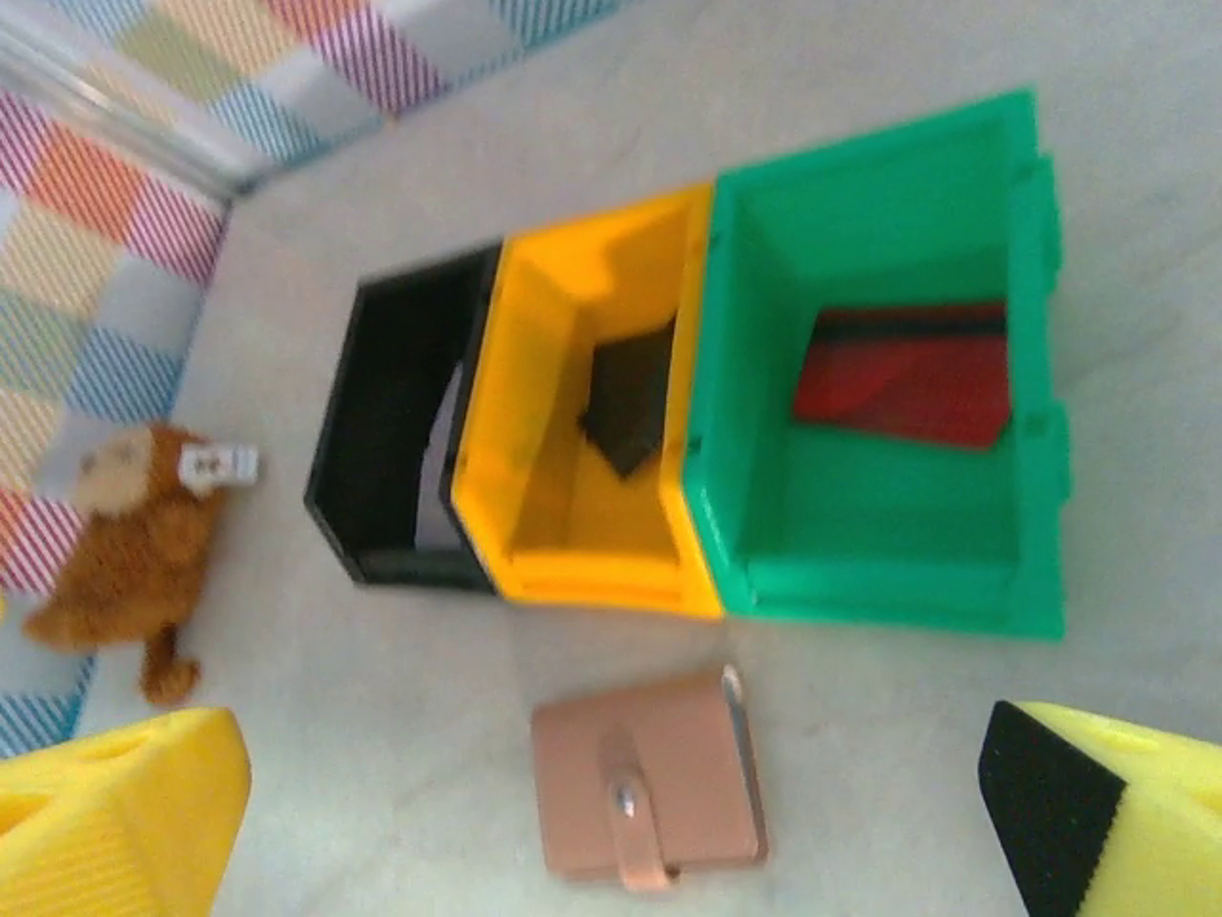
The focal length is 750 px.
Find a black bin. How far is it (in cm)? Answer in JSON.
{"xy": [401, 392], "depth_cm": 46.5}
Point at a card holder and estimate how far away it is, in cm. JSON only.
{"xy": [646, 784], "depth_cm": 31.3}
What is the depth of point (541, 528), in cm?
38.6
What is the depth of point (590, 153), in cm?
49.5
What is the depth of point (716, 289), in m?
0.299
